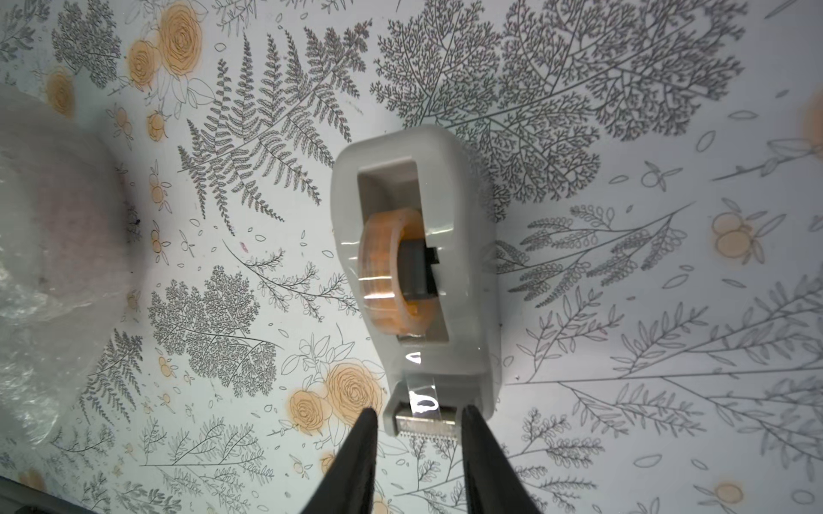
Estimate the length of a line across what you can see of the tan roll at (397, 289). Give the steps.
True span ≈ 4.0 cm
Endpoints: (384, 212), (405, 334)
Apparent span = √((405 - 384)² + (334 - 212)²) = 124 px
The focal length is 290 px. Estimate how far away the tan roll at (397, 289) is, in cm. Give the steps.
Distance = focal length · true span / apparent span = 290 · 4.0 / 124 = 9.4 cm
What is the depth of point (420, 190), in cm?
9.6
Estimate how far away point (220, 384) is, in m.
0.217
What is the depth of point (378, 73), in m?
0.145
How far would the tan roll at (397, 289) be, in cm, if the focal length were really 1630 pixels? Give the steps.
Distance = focal length · true span / apparent span = 1630 · 4.0 / 124 = 52.6 cm
